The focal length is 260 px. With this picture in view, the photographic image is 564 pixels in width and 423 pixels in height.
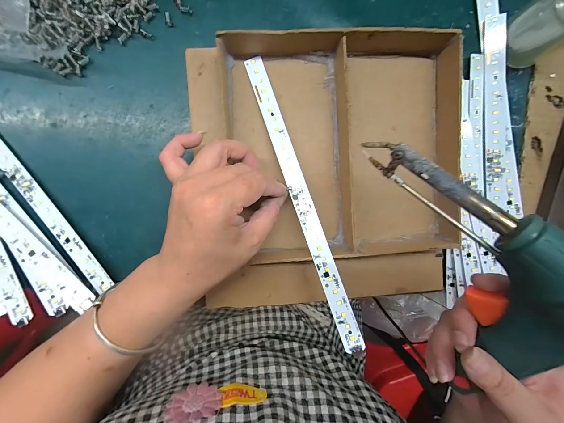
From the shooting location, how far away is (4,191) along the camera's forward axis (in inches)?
9.44

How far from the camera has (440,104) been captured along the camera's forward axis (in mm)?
259

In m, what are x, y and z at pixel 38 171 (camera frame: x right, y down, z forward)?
(-0.231, -0.038, 0.244)

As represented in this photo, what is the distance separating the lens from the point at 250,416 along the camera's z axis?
7.15 inches

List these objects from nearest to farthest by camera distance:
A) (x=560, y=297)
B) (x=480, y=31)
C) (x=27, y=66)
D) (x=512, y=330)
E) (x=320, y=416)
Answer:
(x=560, y=297) → (x=512, y=330) → (x=320, y=416) → (x=27, y=66) → (x=480, y=31)

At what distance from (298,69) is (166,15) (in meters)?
0.133

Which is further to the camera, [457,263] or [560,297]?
[457,263]

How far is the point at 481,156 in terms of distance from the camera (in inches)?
10.82

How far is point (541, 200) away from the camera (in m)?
0.278

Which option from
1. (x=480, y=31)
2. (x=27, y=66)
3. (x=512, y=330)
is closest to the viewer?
(x=512, y=330)

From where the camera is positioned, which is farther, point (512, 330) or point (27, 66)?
point (27, 66)

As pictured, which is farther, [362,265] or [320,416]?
[362,265]

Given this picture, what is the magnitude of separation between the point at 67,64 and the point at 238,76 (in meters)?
0.156

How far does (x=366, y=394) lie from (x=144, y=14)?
40.1cm

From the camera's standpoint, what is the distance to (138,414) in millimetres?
180

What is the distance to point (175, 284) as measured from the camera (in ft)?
0.626

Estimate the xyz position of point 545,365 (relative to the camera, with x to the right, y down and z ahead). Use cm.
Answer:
(16.2, 9.5, 15.8)

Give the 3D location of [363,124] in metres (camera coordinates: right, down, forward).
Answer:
(0.084, -0.090, 0.266)

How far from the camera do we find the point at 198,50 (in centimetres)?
24.6

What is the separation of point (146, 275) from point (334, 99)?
0.233 m

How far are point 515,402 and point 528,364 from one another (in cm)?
2.5

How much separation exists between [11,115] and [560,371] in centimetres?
47.8

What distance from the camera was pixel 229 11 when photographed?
248 millimetres
